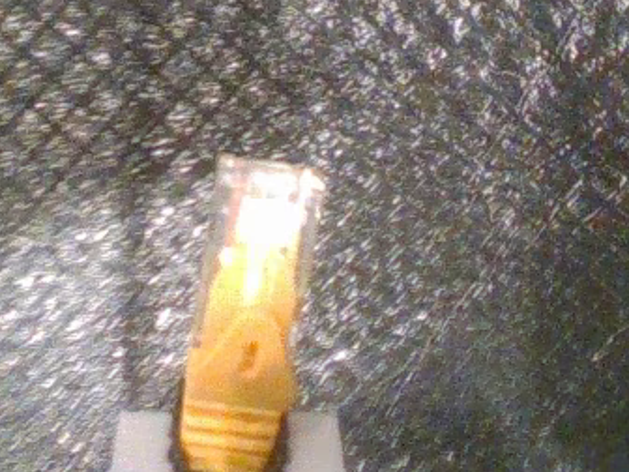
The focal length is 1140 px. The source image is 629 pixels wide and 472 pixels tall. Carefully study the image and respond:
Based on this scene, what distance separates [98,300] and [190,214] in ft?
0.11

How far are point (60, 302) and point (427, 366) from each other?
0.10 metres

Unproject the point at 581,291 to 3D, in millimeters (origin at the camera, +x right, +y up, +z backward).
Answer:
(73, -15, -319)

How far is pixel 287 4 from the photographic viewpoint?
0.913ft

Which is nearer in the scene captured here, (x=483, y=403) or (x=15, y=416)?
(x=15, y=416)

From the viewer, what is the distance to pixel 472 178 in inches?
11.92

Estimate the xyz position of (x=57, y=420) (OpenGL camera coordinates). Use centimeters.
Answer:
(-6.7, -4.8, -29.5)

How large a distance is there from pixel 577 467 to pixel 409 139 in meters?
0.11

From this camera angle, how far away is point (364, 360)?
0.31 metres

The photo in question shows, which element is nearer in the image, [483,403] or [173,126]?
[173,126]

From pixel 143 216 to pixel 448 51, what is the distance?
0.09 meters

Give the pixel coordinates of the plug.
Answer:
(259, 236)

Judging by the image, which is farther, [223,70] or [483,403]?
[483,403]

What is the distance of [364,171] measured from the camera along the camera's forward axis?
0.29m

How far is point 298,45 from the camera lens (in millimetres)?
282

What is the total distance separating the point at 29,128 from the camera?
273 mm

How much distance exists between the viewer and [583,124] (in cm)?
30.6

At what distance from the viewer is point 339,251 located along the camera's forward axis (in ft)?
0.98
